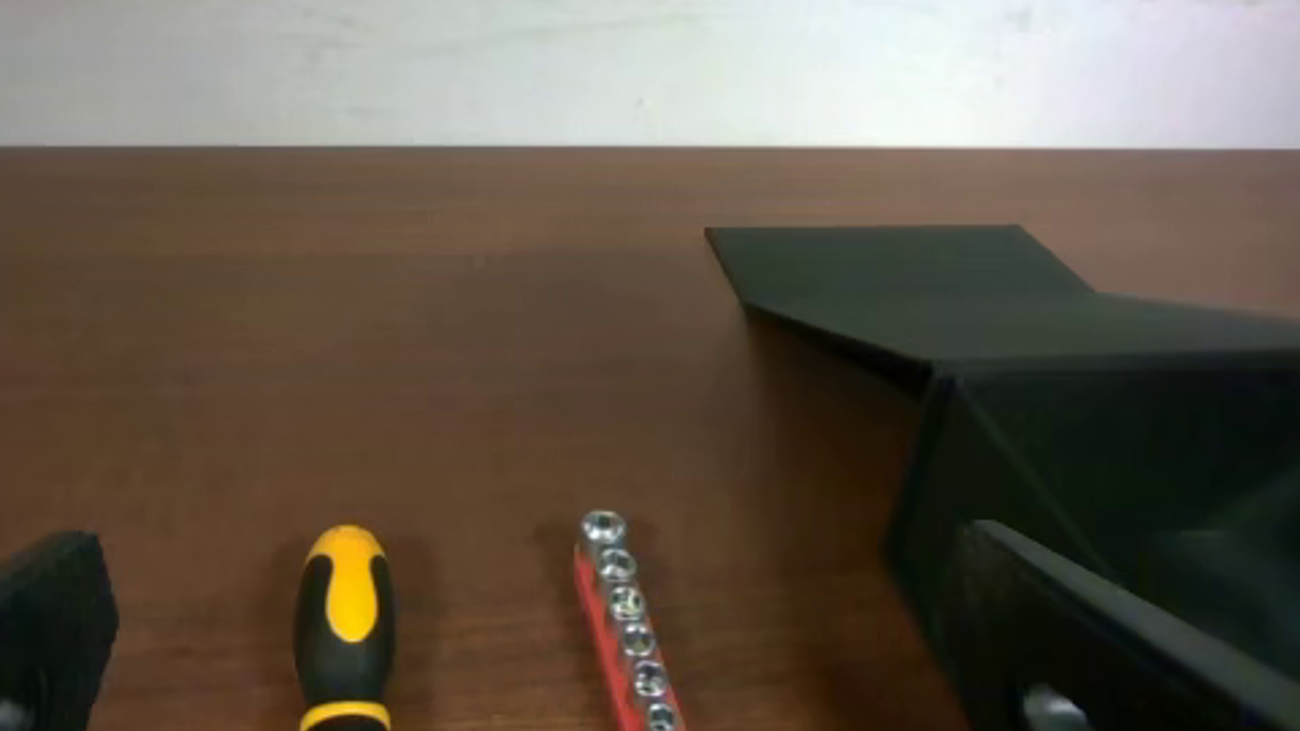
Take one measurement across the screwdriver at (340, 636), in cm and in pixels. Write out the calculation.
Physical span ≈ 2.8 cm
Opposite edges: (296, 636), (394, 636)
Span in the image = 394 - 296 = 98 px
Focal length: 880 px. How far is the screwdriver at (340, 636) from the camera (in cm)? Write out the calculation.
Depth = focal length * physical span / span in the image = 880 * 2.8 / 98 = 25.1 cm
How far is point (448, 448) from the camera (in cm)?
35.6
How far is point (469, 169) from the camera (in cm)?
58.8
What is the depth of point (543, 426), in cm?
37.1
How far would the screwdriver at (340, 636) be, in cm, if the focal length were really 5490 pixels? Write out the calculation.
Depth = focal length * physical span / span in the image = 5490 * 2.8 / 98 = 156.9 cm
